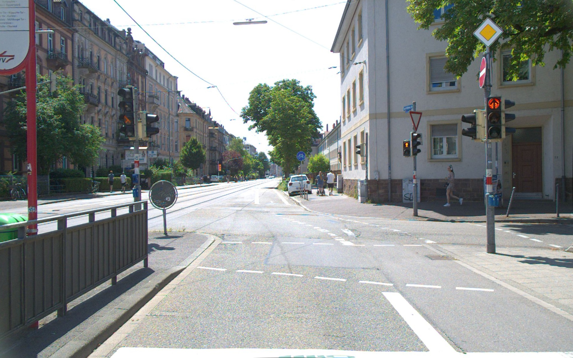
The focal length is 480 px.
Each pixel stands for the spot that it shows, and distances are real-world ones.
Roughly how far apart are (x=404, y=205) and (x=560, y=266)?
43.5 feet

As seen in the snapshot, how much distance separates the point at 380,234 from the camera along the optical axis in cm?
1285

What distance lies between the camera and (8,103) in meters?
38.4

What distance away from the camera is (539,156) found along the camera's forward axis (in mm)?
21171

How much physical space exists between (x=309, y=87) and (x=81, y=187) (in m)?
33.1

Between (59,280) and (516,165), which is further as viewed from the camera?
(516,165)

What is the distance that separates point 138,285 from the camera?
20.7 feet

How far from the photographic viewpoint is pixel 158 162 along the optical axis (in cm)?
7002

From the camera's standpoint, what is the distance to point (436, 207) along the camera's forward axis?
20221 mm

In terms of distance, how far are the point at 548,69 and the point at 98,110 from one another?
162 ft

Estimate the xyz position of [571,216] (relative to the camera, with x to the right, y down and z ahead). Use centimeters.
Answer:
(901, 124, 1546)

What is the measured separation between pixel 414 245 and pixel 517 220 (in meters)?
6.78

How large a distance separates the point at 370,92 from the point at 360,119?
3.05 meters

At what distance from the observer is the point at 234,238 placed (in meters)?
11.7

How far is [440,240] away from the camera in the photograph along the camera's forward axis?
11.7 m

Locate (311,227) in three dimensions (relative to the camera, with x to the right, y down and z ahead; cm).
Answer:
(59, 143, 1418)

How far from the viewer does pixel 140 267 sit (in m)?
7.65

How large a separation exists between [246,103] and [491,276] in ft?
181

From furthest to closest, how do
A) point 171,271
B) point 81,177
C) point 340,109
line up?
point 81,177 > point 340,109 > point 171,271

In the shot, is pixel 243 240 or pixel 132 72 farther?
pixel 132 72

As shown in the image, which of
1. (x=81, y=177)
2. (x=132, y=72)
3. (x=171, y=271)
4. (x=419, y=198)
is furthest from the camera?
(x=132, y=72)

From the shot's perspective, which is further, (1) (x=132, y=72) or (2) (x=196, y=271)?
(1) (x=132, y=72)

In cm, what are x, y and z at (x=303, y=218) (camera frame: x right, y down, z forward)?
(46, 145, 1747)
